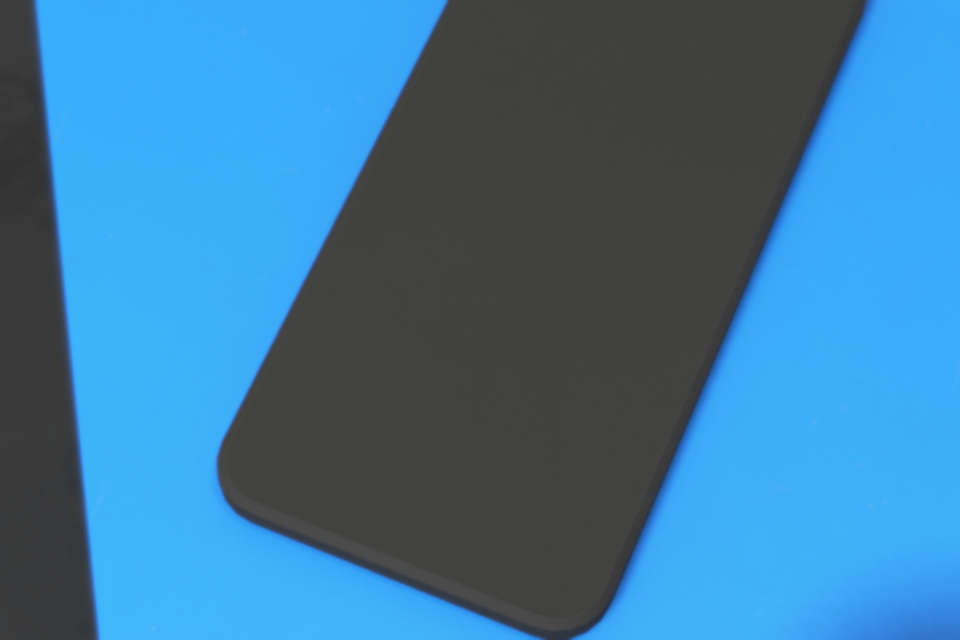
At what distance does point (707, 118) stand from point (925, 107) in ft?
0.146

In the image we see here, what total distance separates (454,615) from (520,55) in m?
0.111

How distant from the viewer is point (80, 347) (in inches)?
19.14

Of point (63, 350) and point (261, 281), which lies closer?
point (261, 281)

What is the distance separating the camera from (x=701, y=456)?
1.566 ft

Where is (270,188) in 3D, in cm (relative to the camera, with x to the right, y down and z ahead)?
(-4.0, -2.5, 50.1)

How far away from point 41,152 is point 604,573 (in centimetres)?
60.6

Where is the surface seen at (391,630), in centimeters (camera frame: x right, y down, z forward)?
(-1.5, 5.4, 46.2)

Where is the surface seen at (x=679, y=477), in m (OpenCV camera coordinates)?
(0.036, 0.028, 0.475)

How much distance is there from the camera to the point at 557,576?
458 mm

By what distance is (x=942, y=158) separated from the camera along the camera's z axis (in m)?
0.505

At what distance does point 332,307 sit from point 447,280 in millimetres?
22

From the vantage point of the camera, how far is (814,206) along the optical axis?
1.641ft

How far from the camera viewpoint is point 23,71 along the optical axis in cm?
103.9

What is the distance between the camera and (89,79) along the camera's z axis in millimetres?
512

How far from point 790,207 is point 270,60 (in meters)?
0.104

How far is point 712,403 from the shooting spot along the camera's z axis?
482 mm

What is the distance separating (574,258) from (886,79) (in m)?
0.076

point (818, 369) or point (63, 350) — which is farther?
point (63, 350)

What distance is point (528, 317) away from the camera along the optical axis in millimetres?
480
